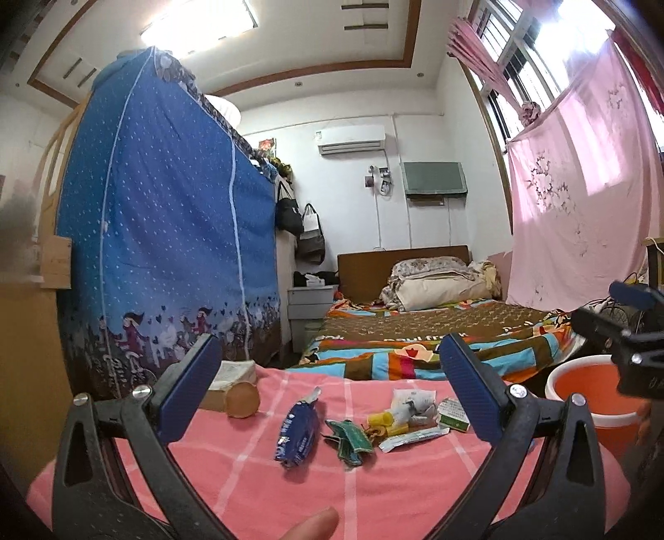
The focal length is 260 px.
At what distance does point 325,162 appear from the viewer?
2.841m

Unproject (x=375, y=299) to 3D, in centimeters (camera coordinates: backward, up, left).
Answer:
(-249.6, -34.1, -47.7)

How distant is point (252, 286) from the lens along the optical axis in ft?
4.660

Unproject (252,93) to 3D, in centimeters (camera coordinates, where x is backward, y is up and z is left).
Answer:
(-277.4, 232.0, 100.9)

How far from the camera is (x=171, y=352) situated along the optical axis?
0.716 m

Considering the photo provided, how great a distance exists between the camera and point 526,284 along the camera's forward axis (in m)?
1.389

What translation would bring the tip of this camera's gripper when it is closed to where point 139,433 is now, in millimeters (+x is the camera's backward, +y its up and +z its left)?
(87, -11, 51)

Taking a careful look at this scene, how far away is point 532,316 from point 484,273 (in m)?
1.055

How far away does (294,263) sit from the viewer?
2645 millimetres

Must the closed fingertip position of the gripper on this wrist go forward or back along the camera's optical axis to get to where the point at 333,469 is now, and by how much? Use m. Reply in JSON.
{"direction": "forward", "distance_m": 0.050}

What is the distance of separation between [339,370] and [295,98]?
350.7 centimetres

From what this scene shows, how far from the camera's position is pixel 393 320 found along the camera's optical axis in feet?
5.349

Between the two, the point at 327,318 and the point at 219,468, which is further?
the point at 327,318

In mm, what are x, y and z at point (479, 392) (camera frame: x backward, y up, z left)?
(-68, -44, -53)

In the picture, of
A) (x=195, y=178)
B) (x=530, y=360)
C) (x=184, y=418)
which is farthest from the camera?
(x=195, y=178)

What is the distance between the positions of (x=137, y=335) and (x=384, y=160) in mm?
2854

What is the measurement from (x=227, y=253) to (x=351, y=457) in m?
1.123

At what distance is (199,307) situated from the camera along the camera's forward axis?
91.0cm

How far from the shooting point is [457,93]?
6.902 ft

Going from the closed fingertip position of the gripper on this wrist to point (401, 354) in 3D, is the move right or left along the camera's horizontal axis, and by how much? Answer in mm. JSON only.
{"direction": "right", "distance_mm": 221}

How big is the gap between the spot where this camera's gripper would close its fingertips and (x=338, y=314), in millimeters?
1834

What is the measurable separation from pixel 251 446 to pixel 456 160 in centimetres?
321.1

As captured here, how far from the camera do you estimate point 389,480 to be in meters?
0.156

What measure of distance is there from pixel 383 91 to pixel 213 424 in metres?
3.689

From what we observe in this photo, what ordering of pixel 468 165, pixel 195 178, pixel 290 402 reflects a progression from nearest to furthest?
pixel 290 402
pixel 195 178
pixel 468 165

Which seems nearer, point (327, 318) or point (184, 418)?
point (184, 418)

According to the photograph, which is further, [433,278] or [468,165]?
[468,165]
